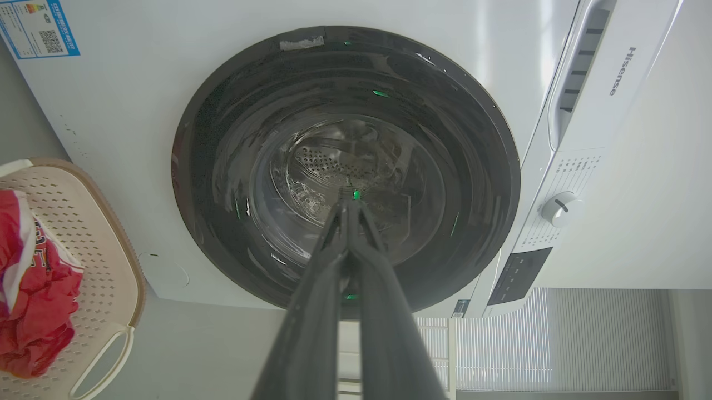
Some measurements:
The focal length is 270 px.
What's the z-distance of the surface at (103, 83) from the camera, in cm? 36.3 centimetres
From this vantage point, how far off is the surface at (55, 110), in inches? 15.4 inches
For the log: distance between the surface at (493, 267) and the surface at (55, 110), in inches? 31.1 inches
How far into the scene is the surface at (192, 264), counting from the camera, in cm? 54.3 centimetres
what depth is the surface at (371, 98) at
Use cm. 32.7 centimetres
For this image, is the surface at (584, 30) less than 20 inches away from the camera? Yes
